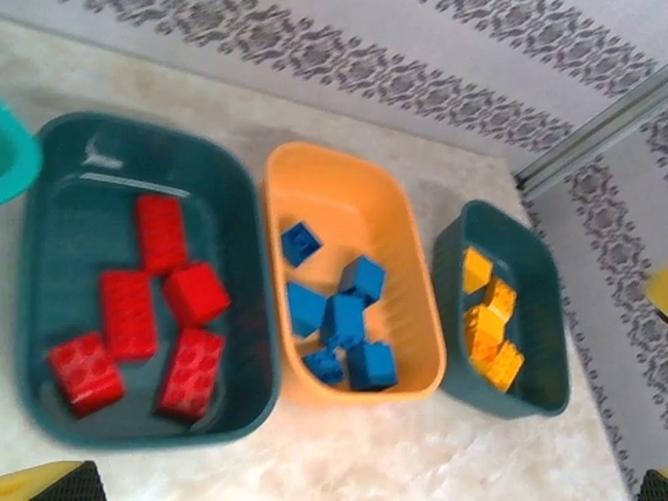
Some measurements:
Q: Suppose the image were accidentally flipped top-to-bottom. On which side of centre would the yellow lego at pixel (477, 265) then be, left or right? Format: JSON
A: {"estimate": "right"}
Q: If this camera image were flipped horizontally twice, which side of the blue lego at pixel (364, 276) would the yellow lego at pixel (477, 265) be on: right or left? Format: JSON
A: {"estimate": "right"}
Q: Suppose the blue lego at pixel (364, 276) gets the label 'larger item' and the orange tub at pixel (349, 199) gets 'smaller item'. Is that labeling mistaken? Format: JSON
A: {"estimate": "yes"}
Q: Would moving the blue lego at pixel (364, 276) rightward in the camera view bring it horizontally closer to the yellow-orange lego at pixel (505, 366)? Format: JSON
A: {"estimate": "yes"}
